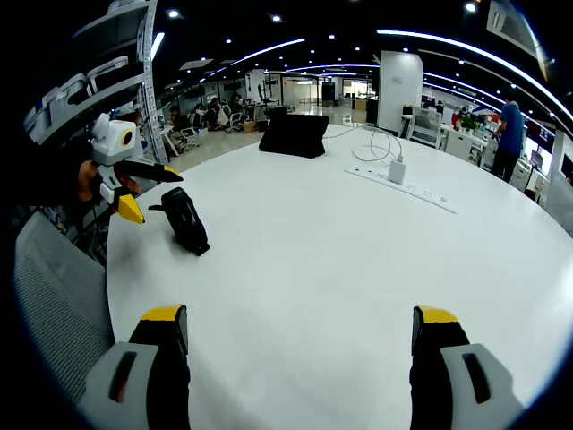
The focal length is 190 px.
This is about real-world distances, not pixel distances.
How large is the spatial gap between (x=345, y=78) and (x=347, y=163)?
654.9 cm

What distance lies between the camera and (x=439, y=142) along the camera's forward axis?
195.1 cm

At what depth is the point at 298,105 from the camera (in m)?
5.361

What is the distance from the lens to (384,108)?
4482mm

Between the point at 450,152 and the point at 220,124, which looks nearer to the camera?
the point at 450,152

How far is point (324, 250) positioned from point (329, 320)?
0.101m

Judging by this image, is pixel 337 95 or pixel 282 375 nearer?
pixel 282 375

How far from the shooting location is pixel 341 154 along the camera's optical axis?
562 millimetres

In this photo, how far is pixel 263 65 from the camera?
15.848 feet

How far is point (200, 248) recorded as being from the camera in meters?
0.255

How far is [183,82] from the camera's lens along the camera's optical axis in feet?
13.969

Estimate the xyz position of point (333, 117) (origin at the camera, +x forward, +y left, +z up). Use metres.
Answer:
(4.783, -1.126, 2.918)

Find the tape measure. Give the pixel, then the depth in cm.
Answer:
(185, 221), 24.0 cm

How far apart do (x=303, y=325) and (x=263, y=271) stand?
87 millimetres

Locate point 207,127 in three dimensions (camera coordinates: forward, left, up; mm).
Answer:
(4689, 2533, 2714)

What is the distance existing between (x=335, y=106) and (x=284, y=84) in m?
1.817

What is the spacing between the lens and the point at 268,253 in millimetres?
258

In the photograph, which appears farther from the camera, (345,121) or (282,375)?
(345,121)
